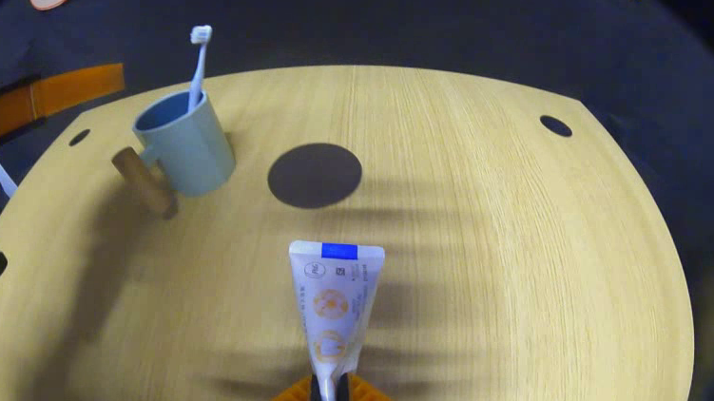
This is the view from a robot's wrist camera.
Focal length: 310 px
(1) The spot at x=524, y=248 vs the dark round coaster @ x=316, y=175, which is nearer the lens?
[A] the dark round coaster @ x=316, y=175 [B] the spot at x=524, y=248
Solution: B
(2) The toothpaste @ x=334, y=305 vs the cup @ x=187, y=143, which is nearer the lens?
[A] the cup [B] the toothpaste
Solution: B
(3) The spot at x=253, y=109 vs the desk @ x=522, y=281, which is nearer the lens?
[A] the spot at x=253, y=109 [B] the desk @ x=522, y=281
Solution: B
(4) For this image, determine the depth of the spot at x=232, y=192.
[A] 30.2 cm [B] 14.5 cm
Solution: A
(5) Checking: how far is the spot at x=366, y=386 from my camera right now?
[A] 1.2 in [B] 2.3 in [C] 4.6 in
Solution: C
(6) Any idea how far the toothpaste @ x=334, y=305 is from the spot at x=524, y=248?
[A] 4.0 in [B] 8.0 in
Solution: B
